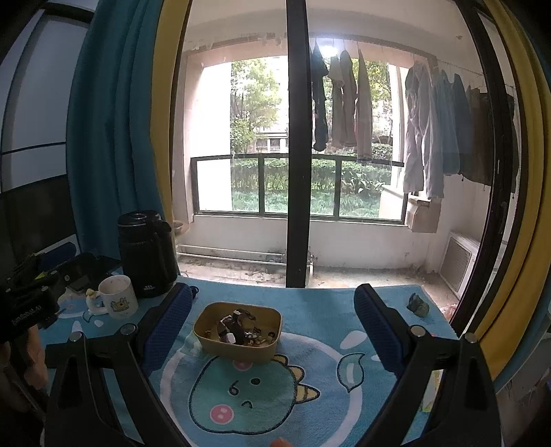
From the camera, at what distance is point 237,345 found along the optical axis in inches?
11.95

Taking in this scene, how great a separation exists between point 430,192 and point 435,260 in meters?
1.342

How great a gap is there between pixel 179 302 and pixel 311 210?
1.951 meters

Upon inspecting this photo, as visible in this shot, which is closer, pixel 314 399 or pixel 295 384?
pixel 314 399

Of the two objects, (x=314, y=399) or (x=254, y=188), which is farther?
(x=254, y=188)

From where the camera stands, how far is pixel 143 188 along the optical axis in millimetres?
495

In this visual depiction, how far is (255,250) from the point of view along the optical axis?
209.5 cm

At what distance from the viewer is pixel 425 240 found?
174.5 centimetres

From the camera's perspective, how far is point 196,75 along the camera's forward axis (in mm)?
1690

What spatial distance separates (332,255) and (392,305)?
1.582 metres

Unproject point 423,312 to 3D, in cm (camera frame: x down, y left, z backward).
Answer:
(19.4, -34.6, -37.0)

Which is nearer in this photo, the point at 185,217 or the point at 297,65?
the point at 297,65

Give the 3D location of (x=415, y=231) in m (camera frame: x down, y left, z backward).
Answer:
(0.029, -1.357, -1.703)

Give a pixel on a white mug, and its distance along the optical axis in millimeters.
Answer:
(117, 301), 368 millimeters

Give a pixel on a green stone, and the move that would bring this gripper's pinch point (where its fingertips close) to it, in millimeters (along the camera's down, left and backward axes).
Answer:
(418,304), offset (143, -338, -256)

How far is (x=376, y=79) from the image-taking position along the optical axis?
148.9cm

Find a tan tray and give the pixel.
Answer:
[207, 339]

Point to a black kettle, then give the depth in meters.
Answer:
(148,254), 0.454 meters

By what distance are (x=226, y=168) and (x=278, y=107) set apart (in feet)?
2.576

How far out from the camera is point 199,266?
2031 mm

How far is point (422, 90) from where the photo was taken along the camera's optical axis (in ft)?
2.574
